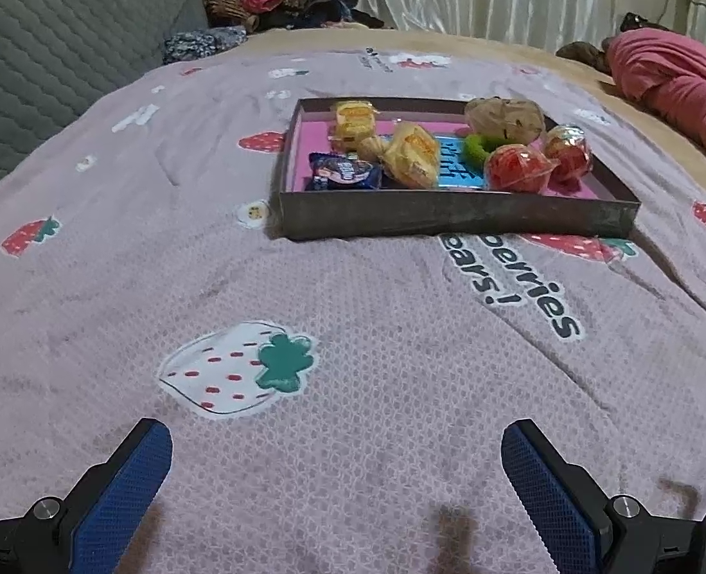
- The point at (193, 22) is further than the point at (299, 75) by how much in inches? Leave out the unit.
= 23.3
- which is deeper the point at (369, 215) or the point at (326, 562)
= point at (369, 215)
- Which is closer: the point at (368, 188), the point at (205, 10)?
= point at (368, 188)
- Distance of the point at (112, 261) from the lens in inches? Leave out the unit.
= 9.4
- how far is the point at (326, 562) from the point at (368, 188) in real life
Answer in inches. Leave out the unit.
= 9.3
